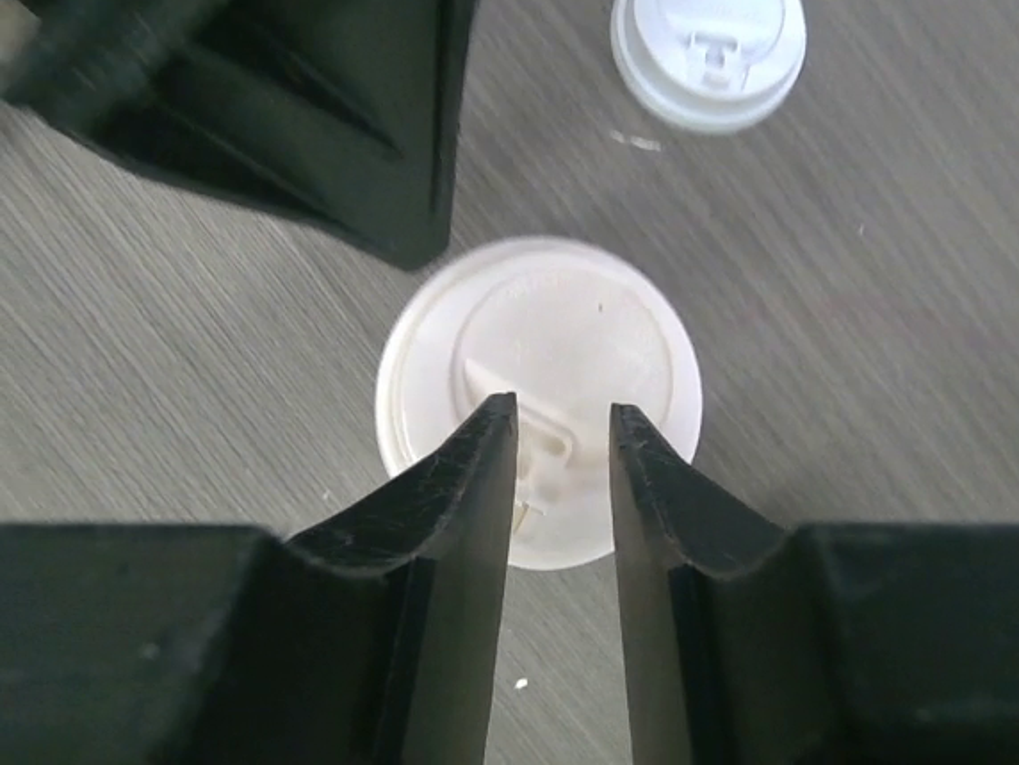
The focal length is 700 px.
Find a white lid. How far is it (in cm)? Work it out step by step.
Position in the image: (706, 24)
Edge pixels: (611, 32), (806, 32)
Span in the image = 806 - 611 = 195 px
Actual span ~ 8.6 cm
Distance = focal length * actual span / span in the image = 700 * 8.6 / 195 = 30.9 cm
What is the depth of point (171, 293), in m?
0.284
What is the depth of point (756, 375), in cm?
31.4
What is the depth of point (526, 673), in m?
0.294
